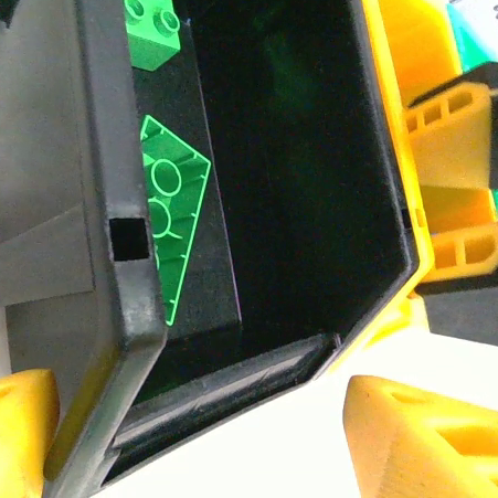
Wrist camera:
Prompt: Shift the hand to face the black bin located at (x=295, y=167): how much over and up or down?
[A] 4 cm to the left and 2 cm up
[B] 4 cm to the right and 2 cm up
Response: B

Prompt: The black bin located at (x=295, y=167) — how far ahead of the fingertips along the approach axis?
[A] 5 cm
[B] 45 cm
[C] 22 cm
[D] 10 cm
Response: D

